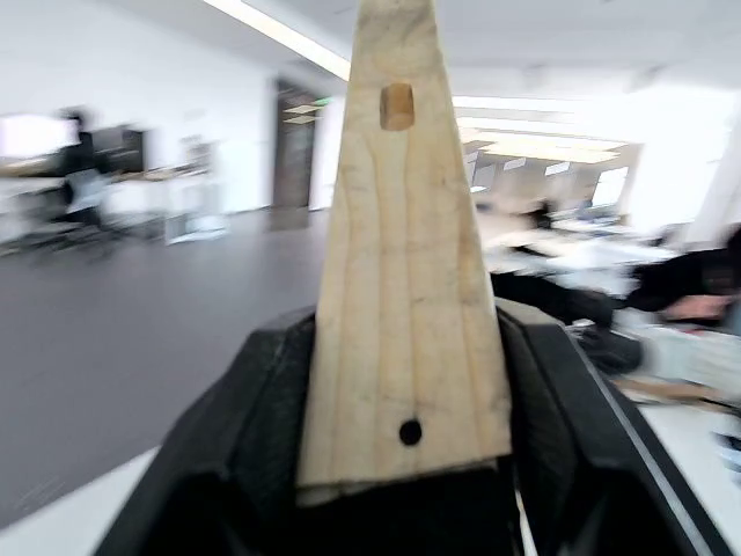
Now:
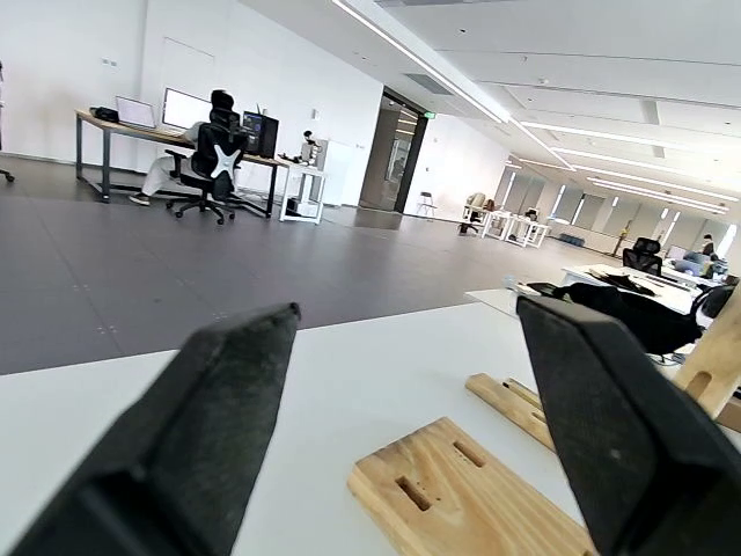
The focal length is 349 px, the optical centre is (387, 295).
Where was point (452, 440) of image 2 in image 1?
hidden
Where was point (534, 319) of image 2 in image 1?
on the gripper
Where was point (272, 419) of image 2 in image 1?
on the gripper
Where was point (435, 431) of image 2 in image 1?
hidden
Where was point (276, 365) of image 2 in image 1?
on the gripper
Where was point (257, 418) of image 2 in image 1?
on the gripper
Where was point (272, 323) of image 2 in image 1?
on the gripper
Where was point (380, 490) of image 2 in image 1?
out of view
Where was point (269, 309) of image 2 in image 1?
on the gripper
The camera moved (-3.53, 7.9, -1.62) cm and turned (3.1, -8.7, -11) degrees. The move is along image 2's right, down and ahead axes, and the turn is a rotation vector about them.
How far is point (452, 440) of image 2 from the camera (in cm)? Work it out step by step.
Match in image 1: hidden, so can't triangulate
Depth ≈ 33.9 cm
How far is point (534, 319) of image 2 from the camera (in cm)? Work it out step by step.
Match in image 1: it moves with the camera, so can't triangulate
Depth ≈ 8.7 cm
